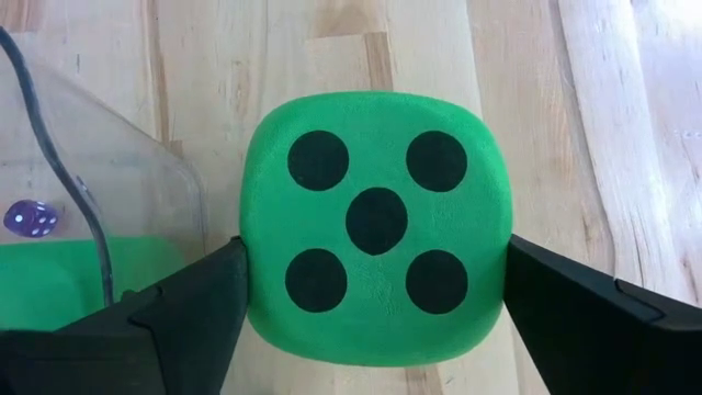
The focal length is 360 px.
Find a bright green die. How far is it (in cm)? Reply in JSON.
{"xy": [374, 224], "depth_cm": 9.7}
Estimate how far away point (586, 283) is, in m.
0.073
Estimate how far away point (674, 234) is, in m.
0.178
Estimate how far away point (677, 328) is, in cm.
5.5
